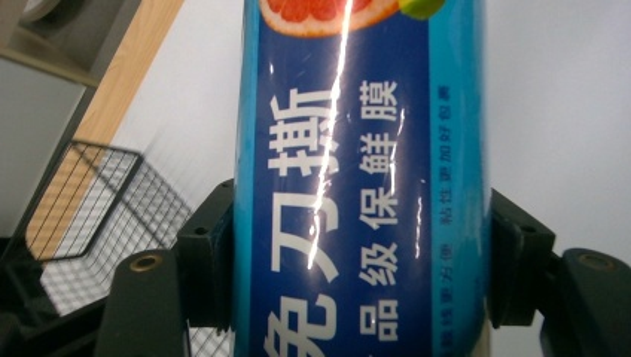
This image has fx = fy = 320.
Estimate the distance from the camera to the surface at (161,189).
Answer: Estimated at 35.2 cm.
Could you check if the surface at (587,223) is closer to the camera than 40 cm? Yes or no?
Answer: yes
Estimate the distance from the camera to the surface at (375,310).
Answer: Estimated at 5.6 cm.
